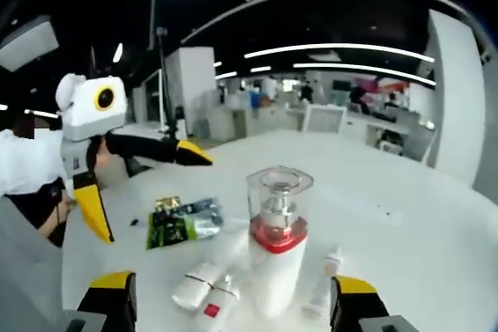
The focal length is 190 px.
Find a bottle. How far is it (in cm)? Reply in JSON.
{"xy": [278, 225], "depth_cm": 13.1}
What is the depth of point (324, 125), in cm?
156.8
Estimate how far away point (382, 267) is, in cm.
20.3
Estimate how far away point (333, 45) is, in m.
2.600
